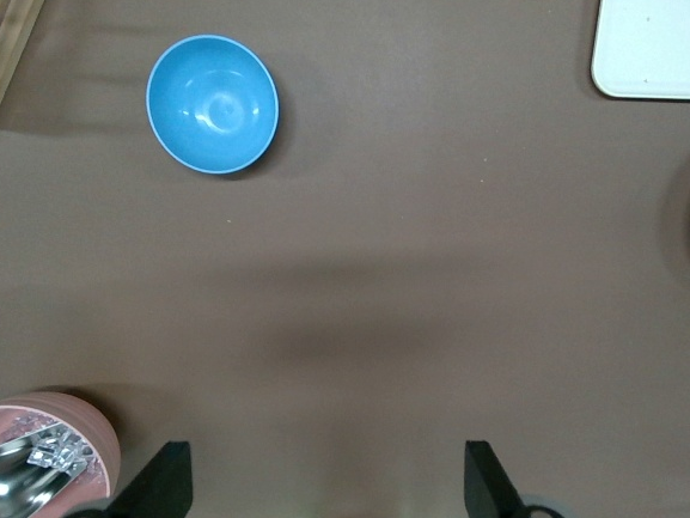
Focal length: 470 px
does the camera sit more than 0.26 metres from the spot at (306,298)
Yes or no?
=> Yes.
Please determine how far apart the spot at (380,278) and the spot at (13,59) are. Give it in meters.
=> Approximately 0.469 metres.
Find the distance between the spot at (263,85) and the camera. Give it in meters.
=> Approximately 0.492 metres.
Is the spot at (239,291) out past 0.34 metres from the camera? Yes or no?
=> Yes.
